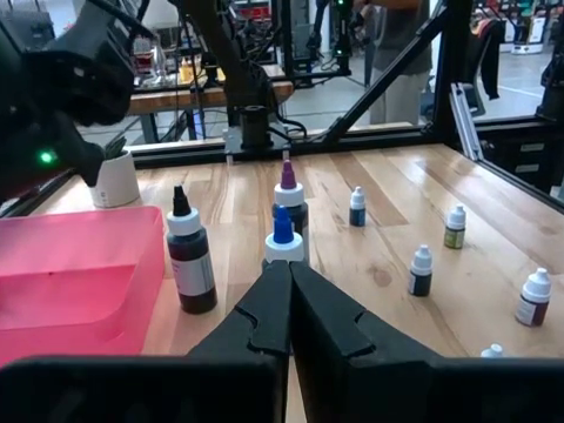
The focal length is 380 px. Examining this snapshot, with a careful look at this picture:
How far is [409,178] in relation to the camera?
0.612 metres

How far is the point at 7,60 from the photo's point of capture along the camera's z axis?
22.0cm

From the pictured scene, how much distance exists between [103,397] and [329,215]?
0.482m

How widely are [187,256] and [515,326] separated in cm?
27.4

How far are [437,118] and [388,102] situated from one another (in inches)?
15.25

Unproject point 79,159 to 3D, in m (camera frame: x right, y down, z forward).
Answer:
(-0.150, -0.039, 0.272)

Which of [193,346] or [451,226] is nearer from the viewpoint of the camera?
[193,346]

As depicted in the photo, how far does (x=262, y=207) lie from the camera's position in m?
0.547

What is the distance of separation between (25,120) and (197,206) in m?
0.328

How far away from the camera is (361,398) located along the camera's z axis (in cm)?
5.3

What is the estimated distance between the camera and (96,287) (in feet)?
1.280

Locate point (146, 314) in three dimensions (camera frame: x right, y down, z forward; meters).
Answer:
(-0.119, 0.090, 0.326)

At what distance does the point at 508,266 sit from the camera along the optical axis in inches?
15.31

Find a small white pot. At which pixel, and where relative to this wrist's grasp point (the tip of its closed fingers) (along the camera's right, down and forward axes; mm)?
(119, 182), offset (-255, -65, 463)

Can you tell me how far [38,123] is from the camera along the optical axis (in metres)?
0.247

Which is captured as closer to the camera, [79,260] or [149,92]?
[79,260]

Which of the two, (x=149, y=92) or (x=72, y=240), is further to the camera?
(x=149, y=92)

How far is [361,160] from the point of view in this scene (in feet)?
2.306
